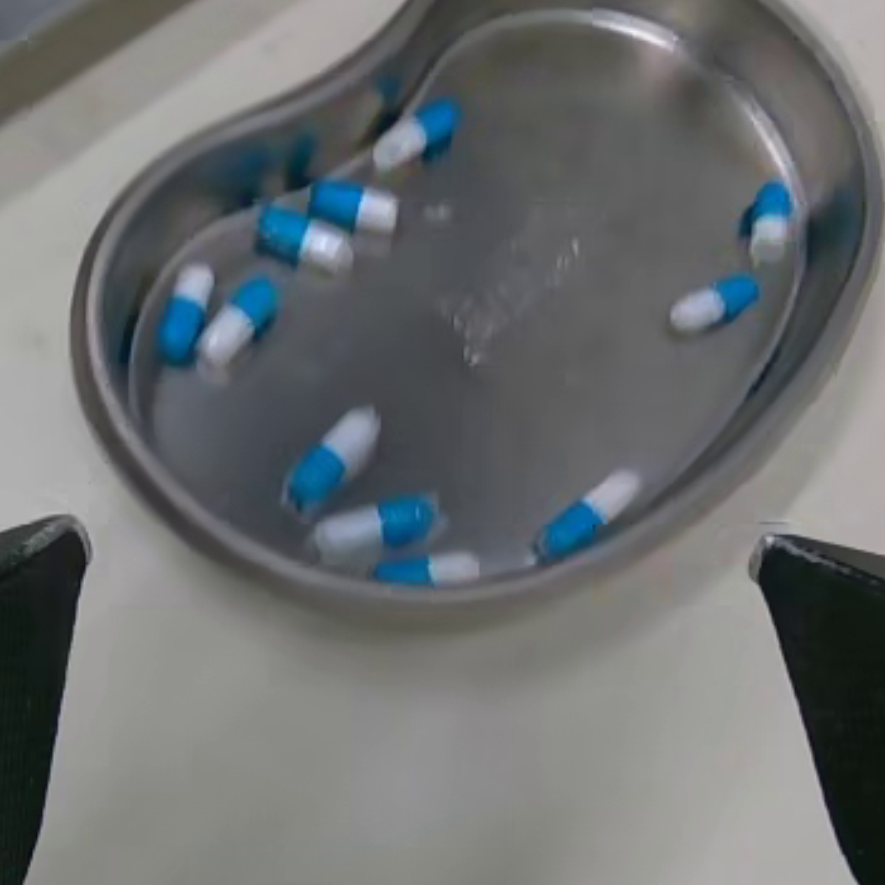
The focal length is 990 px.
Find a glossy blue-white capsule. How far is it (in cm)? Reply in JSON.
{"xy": [364, 208], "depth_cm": 19.8}
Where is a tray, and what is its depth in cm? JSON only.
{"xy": [634, 81], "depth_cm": 22.1}
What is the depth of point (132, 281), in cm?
18.0
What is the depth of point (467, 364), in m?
0.195
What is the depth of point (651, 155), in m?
0.215
